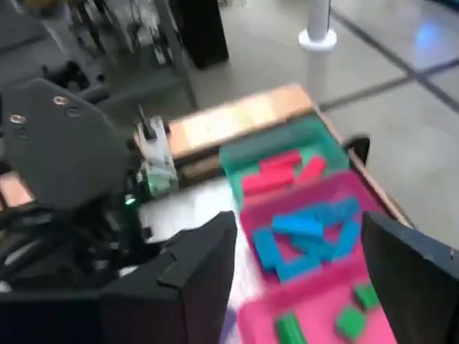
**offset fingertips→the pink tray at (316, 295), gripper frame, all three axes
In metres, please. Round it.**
right: 0.05 metres / down: 0.25 metres / forward: 0.24 metres

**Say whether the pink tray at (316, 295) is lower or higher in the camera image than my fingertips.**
lower

